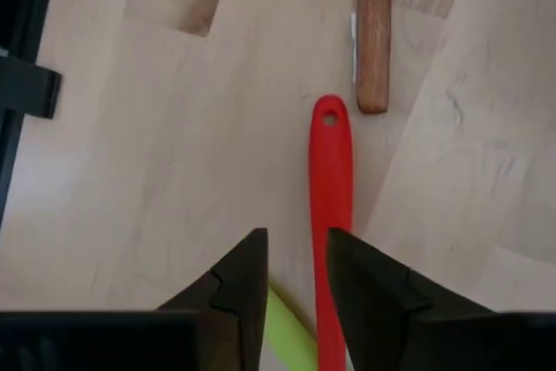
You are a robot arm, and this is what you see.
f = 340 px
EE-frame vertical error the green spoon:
5.0 cm down
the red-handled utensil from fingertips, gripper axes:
1.7 cm right / 0.4 cm up / 3.2 cm forward
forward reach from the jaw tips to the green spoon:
2.0 cm
